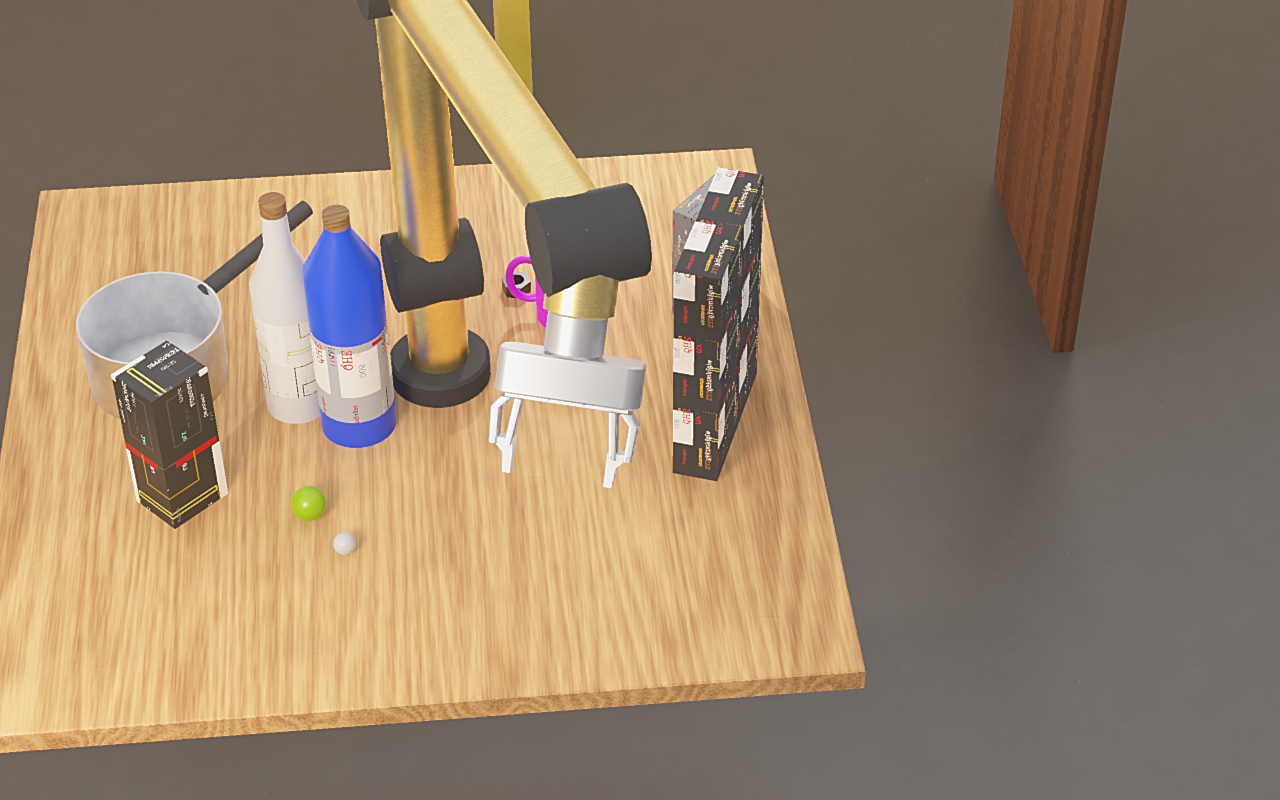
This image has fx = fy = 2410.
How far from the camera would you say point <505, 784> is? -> 11.0 ft
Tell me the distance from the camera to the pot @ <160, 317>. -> 9.6 ft
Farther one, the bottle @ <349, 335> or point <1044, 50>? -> point <1044, 50>
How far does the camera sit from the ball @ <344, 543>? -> 8.7 ft
